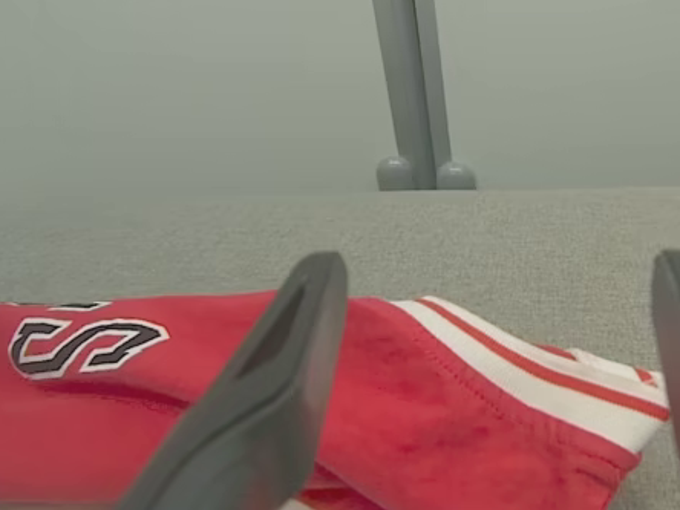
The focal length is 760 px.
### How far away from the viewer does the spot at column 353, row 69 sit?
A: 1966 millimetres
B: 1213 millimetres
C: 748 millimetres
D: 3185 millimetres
C

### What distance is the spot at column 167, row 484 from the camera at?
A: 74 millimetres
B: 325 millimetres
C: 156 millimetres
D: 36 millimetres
A

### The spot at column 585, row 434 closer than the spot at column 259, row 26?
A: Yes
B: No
A

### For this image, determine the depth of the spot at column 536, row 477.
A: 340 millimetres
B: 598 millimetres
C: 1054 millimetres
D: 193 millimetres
D

